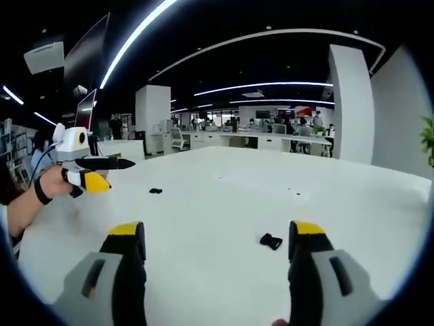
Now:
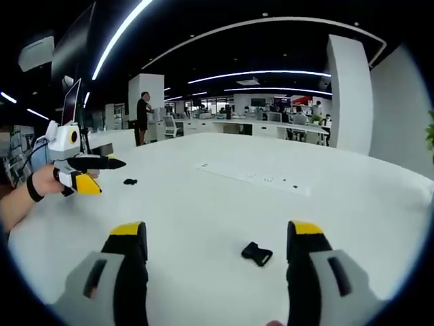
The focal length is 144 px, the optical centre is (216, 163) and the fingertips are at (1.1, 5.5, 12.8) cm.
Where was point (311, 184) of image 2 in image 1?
[312, 191]
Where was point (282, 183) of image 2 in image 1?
[287, 191]
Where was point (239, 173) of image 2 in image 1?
[247, 182]
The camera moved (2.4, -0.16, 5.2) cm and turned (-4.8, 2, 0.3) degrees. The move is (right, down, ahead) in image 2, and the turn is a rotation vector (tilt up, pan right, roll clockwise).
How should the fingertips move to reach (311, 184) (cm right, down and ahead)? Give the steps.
In image 1: (312, 191)
Lens distortion: too large to triangulate
Depth ≈ 26.1 cm
Right of the camera ≈ 20.8 cm
Down from the camera ≈ 4.6 cm
From the fingertips = (right, down, depth) - fingertips = (20.8, 4.6, 26.1) - (1.1, 5.5, 12.8) = (19.7, -0.9, 13.3) cm
Between the fingers? no
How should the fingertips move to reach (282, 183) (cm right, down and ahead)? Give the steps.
In image 1: (287, 191)
Lens distortion: small
Without the rotation = (287, 191) rotated by (4.8, -2, -0.3) degrees = (280, 178)
Disparity in y = 178 - 183 = -5 px, too small to triangulate
Depth ≈ 27.7 cm
Right of the camera ≈ 13.9 cm
Down from the camera ≈ 4.1 cm
From the fingertips = (right, down, depth) - fingertips = (13.9, 4.1, 27.7) - (1.1, 5.5, 12.8) = (12.8, -1.4, 14.9) cm
Between the fingers? no
